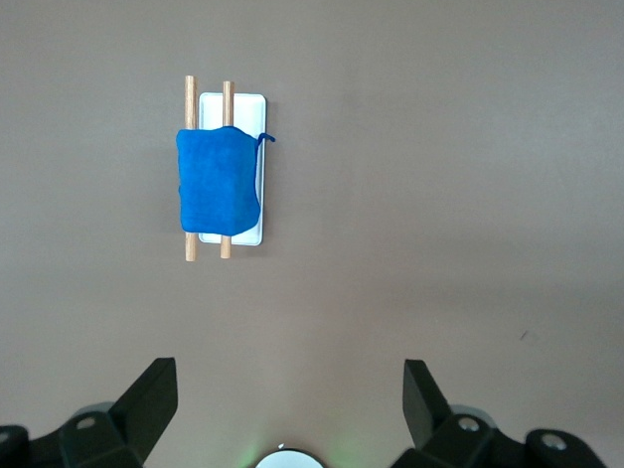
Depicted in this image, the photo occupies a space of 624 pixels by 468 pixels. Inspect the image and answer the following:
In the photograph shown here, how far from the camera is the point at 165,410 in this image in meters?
0.142

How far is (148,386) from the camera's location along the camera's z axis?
5.00 inches

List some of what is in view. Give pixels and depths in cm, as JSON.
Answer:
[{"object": "plate", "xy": [248, 107], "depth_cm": 61.0}, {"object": "towel", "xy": [219, 180], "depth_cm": 51.9}]

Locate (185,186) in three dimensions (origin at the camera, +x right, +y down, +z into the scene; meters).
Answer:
(-0.167, -0.063, 0.509)

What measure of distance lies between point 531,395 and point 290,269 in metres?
0.464

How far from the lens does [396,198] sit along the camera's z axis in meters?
0.617

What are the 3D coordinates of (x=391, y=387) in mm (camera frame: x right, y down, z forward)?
(140, 267, 666)

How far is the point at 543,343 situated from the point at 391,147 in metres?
0.411

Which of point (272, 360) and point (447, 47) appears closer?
point (447, 47)

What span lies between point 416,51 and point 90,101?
530mm

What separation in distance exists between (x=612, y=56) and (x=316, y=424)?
2.474 ft

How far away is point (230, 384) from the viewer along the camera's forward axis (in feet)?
2.270

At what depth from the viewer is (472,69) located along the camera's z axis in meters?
0.579

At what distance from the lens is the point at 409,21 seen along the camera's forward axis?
57.6 cm

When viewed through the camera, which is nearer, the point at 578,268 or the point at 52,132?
the point at 578,268

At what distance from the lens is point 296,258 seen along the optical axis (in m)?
0.647

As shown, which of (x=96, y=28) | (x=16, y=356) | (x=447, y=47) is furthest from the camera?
(x=16, y=356)

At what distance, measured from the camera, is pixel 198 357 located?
689 mm
